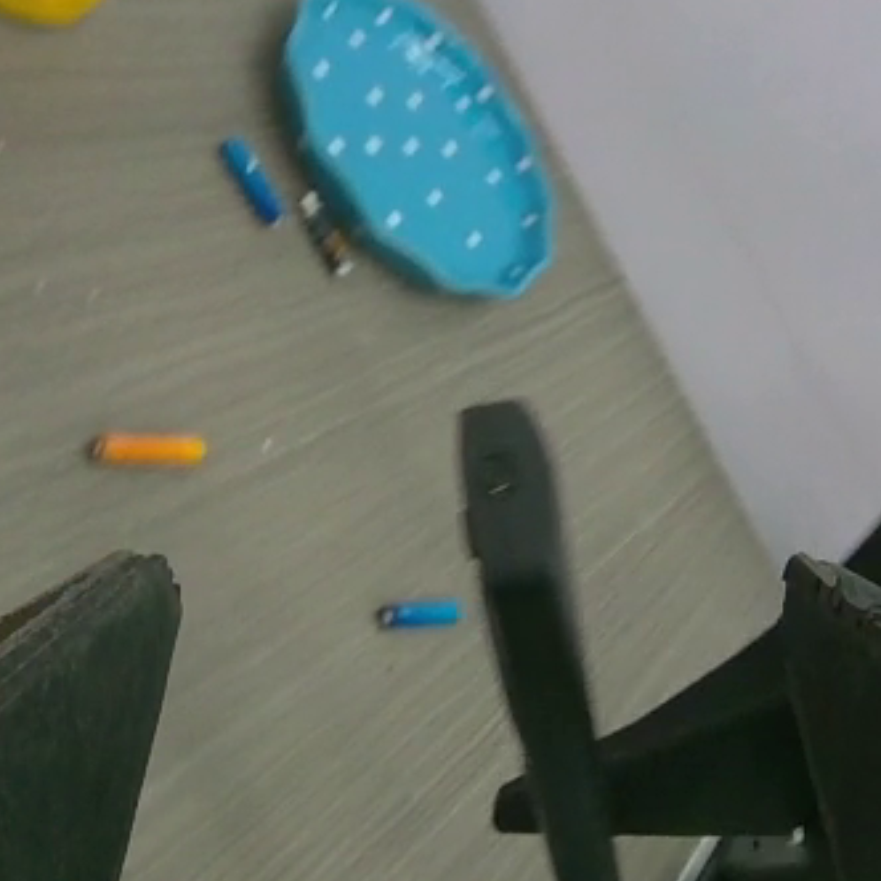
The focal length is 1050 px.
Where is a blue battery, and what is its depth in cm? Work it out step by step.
Position in the image: (242, 163)
Edges: (228, 139), (277, 221)
Span in pixels = sqrt((277 - 228)^2 + (221 - 139)^2) = 96 px
True span: about 4.3 cm
Depth = focal length * true span / span in pixels = 1050 * 4.3 / 96 = 47.0 cm
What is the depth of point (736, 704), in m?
0.223
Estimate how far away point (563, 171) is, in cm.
74.4
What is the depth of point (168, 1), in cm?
49.2
